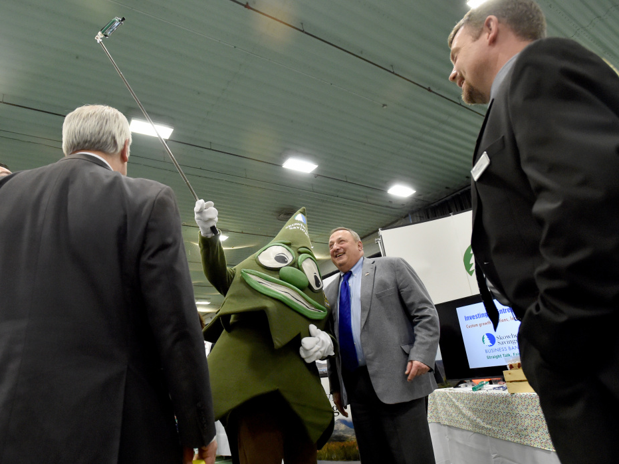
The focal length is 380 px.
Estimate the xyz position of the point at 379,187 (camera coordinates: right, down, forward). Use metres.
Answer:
(1.38, -0.88, 7.63)

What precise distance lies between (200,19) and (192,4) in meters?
0.19

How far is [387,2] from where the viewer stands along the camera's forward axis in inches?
155

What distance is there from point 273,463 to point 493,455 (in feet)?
3.57

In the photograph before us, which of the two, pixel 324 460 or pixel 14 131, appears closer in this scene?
pixel 324 460

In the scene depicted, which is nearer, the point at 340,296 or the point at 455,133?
the point at 340,296

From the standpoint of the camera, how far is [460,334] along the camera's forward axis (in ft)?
8.24

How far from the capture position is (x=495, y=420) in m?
1.79

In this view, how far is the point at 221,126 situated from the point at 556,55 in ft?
16.9

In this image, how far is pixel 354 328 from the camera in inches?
77.5

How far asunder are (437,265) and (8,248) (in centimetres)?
432

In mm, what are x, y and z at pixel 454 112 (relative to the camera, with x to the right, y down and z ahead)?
(2137, -1762, 5714)

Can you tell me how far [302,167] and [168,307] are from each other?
233 inches

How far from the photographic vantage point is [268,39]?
13.7ft

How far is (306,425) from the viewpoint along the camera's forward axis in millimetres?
1490

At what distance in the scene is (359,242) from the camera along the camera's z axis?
7.78 ft

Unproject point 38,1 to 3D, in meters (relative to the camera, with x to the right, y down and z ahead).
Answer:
(-2.46, -2.09, 3.43)

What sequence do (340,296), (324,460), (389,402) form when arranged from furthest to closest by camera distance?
(324,460) > (340,296) > (389,402)

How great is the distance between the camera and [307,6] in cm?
389

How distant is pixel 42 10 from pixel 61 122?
5.78ft

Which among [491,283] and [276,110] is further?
[276,110]

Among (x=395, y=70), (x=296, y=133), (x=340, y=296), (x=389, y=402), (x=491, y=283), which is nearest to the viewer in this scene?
(x=491, y=283)

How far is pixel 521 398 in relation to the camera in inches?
63.5
